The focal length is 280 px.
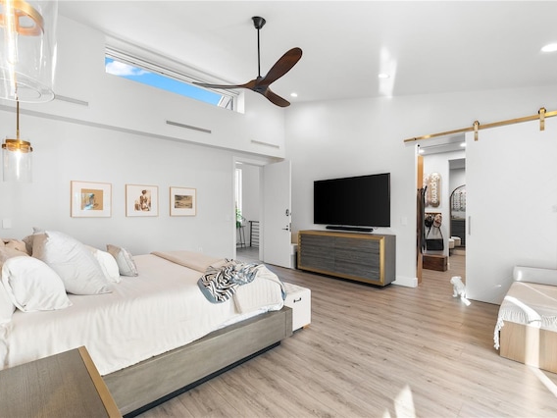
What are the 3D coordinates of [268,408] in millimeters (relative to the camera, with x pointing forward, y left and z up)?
(1748, 66, -1252)

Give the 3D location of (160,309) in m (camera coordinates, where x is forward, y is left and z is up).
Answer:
(1.80, 0.77, -0.65)

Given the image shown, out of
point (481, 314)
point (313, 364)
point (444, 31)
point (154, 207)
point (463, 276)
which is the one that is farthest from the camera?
point (463, 276)

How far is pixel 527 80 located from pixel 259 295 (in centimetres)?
404

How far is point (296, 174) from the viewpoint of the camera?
6.15 meters

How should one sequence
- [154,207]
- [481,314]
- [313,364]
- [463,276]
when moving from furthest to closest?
[463,276] > [154,207] > [481,314] > [313,364]

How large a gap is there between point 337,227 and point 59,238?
4.34 metres

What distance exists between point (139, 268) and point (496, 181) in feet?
14.4

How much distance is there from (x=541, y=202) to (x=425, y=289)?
186 centimetres

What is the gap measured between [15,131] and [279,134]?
4325 millimetres

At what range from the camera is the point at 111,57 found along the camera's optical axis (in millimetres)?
3988

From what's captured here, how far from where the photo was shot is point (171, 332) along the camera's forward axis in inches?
71.4

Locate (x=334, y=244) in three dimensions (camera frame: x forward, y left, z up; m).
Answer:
(4.92, -0.99, -0.63)

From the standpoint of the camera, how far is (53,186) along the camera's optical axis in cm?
356

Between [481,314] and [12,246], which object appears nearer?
[12,246]

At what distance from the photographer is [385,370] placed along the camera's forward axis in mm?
2176

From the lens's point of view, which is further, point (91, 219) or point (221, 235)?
point (221, 235)

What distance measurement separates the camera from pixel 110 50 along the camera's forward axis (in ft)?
12.8

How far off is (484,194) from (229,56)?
3900mm

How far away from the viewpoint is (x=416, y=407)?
5.82 ft

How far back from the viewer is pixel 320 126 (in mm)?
5681

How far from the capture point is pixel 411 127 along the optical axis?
4533 mm

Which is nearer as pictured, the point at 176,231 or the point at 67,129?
the point at 67,129
